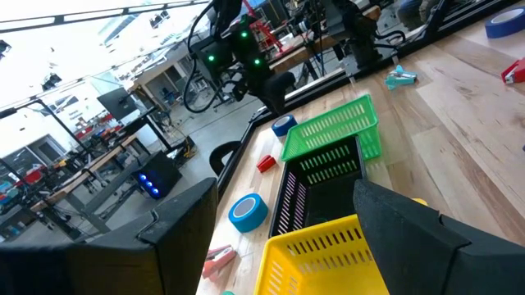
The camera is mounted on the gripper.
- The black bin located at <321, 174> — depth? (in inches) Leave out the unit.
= 15.8
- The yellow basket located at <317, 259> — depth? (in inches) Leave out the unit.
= 10.6
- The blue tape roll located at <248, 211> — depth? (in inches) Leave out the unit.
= 16.1
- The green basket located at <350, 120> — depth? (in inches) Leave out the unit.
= 18.1
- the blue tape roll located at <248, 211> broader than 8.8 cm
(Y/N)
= N
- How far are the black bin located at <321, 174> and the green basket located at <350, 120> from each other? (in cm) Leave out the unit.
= 12.4
